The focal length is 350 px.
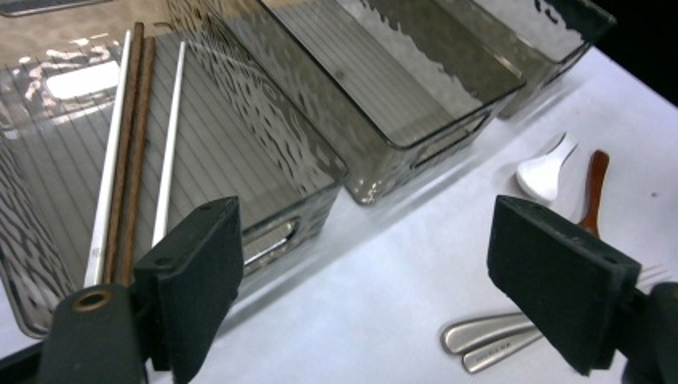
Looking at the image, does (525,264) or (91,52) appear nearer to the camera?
(525,264)

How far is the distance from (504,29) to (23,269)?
1.248 ft

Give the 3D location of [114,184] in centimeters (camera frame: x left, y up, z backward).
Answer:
(14.9, 0.5, -22.8)

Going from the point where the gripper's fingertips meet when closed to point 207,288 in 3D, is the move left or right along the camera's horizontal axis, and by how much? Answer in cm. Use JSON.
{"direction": "left", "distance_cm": 3.9}

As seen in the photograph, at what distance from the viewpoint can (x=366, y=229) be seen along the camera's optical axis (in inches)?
10.39

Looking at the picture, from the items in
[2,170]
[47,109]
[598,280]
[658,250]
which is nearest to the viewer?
[598,280]

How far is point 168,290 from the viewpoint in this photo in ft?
0.205

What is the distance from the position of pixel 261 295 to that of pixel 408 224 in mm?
124

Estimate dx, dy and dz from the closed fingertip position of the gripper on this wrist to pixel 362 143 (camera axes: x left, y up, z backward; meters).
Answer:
(-0.006, 0.040, -0.119)

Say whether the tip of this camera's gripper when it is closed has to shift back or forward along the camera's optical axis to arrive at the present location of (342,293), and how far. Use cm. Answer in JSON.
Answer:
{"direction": "forward", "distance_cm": 12.1}

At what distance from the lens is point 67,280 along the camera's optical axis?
19.4 centimetres

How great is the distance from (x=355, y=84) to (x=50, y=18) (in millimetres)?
257

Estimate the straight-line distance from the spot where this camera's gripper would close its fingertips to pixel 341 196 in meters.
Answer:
0.161

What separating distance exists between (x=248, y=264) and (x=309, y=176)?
72mm

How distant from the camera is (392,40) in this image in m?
0.367

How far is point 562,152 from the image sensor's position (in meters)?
0.342

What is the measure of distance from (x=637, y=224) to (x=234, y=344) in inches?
14.86

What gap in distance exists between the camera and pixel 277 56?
271 millimetres

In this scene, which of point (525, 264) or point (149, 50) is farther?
point (149, 50)

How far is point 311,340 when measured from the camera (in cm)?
21.6

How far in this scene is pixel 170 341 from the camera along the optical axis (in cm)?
6.5

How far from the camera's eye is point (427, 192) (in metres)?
0.295

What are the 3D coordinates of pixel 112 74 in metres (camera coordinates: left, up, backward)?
(0.186, 0.097, -0.283)

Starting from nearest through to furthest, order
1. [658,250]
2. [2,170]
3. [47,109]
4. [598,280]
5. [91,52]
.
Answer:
[598,280] < [2,170] < [47,109] < [91,52] < [658,250]

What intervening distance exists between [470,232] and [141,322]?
0.867ft

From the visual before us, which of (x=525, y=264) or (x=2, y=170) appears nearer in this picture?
(x=525, y=264)

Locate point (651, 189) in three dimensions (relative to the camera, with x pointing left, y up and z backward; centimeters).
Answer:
(-33.0, 0.3, -36.4)
